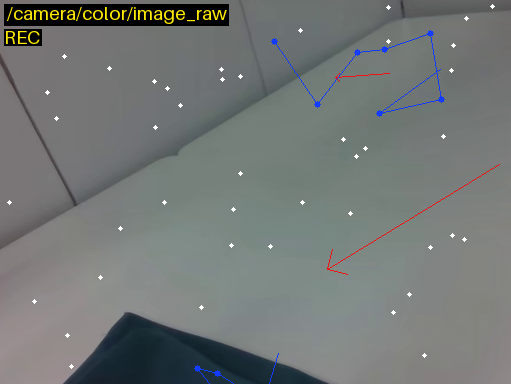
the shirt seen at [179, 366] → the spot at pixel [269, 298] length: 9 cm.
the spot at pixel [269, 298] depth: 44 cm.
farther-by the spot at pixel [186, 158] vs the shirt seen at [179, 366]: 39 cm.
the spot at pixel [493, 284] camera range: 38 cm.
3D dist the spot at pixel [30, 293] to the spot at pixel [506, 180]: 49 cm.
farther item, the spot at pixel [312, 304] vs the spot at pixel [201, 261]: The spot at pixel [201, 261].
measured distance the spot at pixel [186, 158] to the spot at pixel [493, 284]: 50 cm.
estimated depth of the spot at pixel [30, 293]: 57 cm.
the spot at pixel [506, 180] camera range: 49 cm.
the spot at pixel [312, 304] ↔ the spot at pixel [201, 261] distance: 14 cm.
